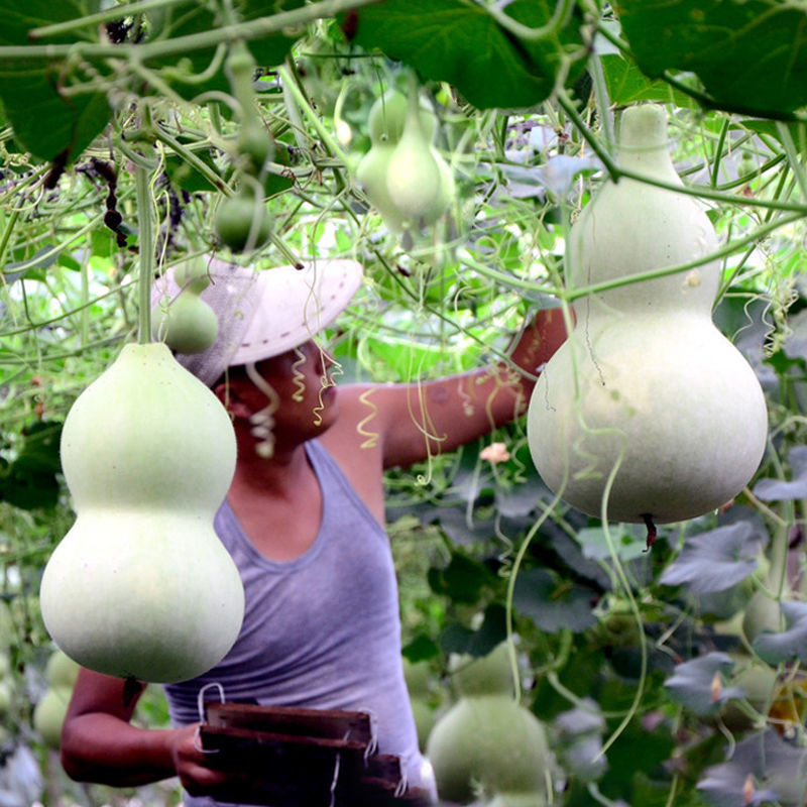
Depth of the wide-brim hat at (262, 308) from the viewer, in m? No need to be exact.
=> 2.4
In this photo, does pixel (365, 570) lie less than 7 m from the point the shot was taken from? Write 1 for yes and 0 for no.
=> 1
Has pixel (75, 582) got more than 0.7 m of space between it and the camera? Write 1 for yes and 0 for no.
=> 1
